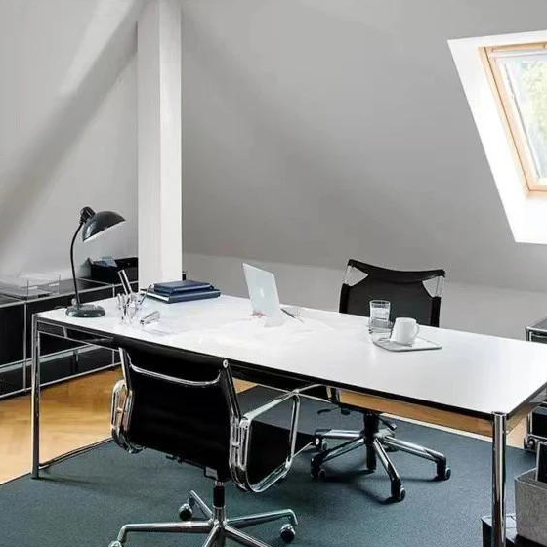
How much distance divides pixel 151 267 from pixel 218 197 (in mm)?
1153

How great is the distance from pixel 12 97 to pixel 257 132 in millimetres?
1544

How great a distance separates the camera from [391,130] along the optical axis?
4852 mm

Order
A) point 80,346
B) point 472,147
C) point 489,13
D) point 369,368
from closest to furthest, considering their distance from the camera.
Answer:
point 369,368
point 489,13
point 472,147
point 80,346

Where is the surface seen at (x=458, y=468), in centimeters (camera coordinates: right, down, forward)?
(93, 98, 413)

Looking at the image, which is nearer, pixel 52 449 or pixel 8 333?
pixel 52 449

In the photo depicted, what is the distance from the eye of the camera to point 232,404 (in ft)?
9.03

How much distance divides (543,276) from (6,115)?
3.34 m

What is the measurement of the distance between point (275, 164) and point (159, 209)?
3.13ft

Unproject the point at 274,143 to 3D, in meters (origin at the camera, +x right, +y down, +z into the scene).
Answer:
(0.01, -0.84, 5.40)

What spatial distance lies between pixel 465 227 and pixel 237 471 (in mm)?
2916

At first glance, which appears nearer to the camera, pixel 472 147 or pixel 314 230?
pixel 472 147

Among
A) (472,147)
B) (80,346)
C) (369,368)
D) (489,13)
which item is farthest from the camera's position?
(80,346)

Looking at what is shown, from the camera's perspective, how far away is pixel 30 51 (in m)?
4.50

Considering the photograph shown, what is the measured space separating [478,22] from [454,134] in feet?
2.50

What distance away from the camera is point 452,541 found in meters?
3.33

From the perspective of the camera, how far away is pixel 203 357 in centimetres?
270

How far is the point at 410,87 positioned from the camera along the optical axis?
4.53 meters

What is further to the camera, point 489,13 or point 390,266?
point 390,266

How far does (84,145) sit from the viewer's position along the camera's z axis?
546 cm

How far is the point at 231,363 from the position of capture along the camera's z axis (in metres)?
3.12

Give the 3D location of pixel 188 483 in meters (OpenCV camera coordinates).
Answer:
(-0.41, 1.00, 3.88)

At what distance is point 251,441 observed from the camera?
3.07 metres
